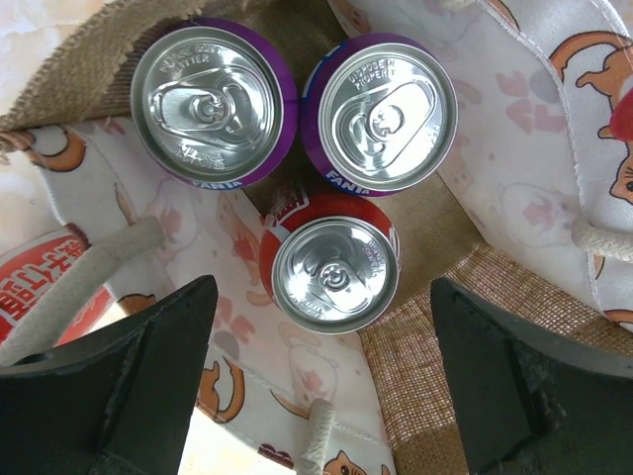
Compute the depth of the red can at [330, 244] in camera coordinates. From where the picture was taken, the red can at [330, 244] is about 6.3 inches away.
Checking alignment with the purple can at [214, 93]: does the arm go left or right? From the hand's current position, the purple can at [214, 93] is to the left.
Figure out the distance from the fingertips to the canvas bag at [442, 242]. The gap from the gripper tips to the canvas bag at [442, 242] is around 6.2 inches.
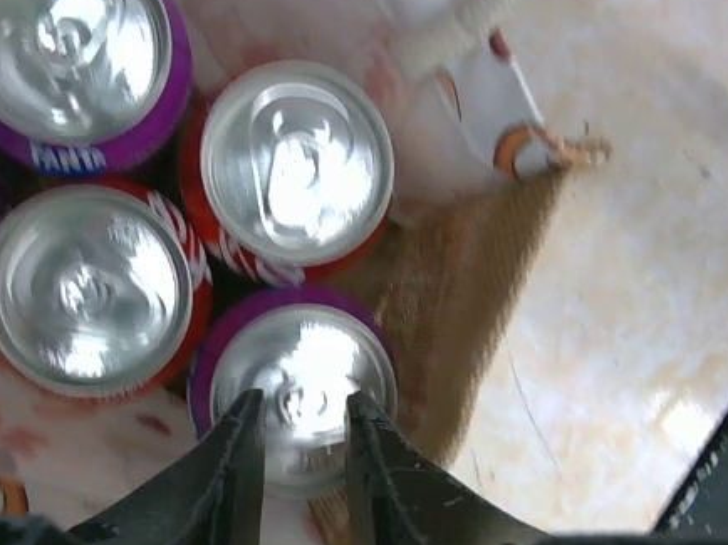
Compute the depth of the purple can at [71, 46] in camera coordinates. From where the picture was taken, the purple can at [71, 46] is about 6.8 inches away.
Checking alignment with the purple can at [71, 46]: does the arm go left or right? From the hand's current position, the purple can at [71, 46] is to the left.
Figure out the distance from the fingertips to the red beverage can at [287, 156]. The gap from the gripper tips to the red beverage can at [287, 156] is around 2.9 inches.
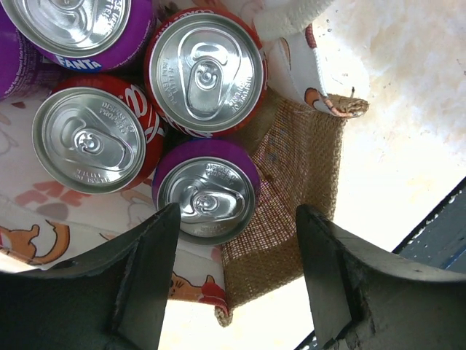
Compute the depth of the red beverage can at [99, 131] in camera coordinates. From where the picture was taken, the red beverage can at [99, 131] is about 5.2 inches away.
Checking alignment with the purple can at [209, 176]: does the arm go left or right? From the hand's current position, the purple can at [209, 176] is to the left.
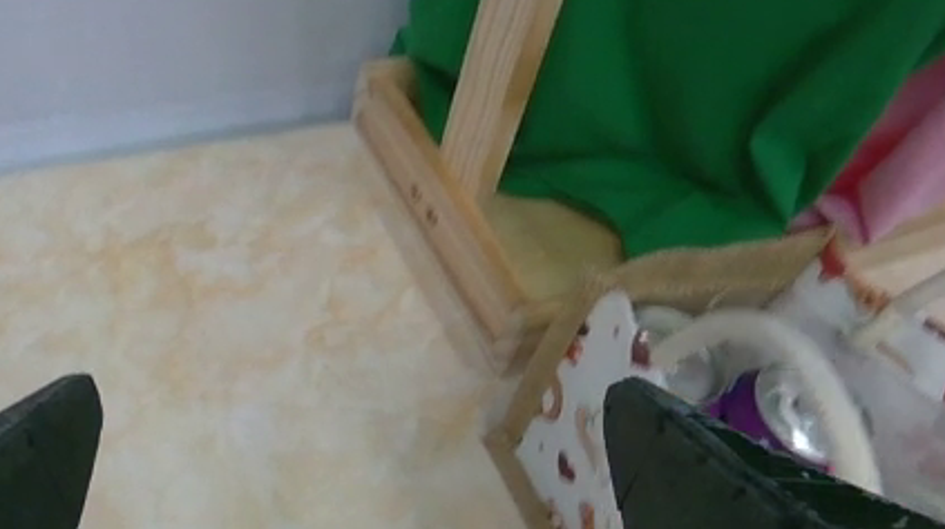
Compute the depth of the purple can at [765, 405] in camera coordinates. From where the picture was taken, the purple can at [765, 405] is about 14.9 inches away.
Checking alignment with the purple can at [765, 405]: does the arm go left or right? From the hand's current position, the purple can at [765, 405] is to the right.
